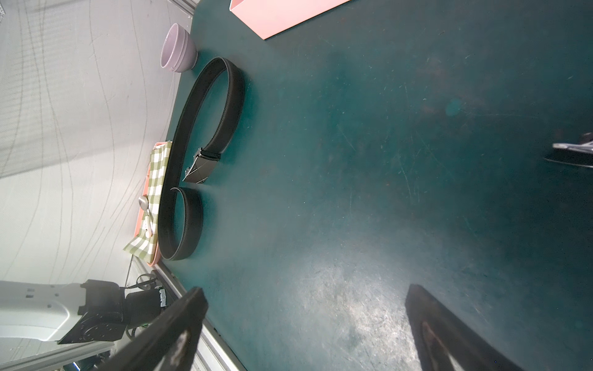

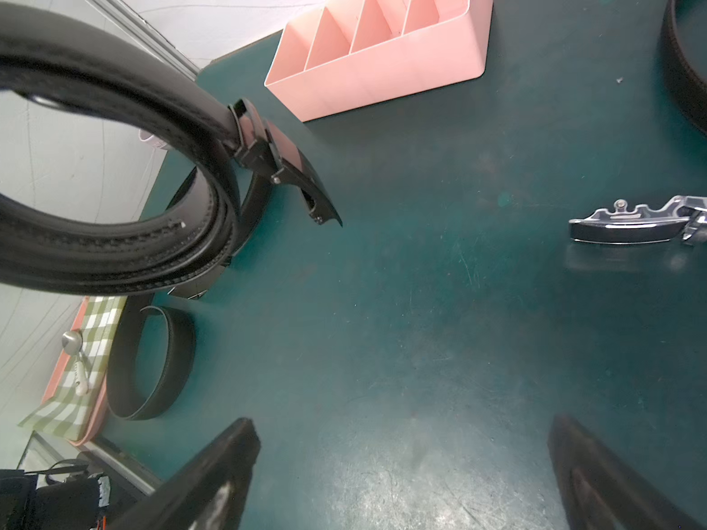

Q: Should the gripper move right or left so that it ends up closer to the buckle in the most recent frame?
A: Right.
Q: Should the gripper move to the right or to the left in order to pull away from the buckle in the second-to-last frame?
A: Right.
